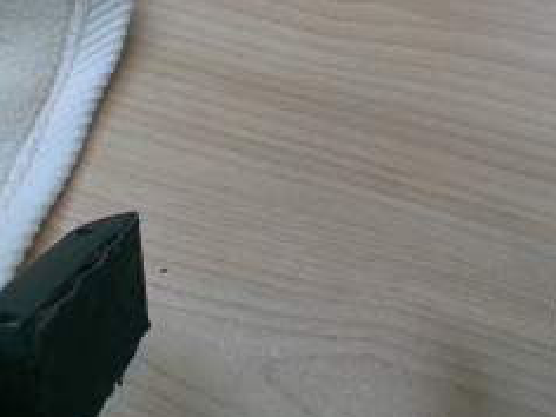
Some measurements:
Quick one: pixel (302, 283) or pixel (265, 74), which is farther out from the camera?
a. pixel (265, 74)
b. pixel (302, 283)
a
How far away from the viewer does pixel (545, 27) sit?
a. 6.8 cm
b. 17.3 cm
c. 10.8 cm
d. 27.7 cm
b
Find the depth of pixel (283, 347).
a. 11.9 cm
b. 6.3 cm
a
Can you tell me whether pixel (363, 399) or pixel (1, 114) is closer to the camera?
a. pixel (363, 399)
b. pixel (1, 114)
a
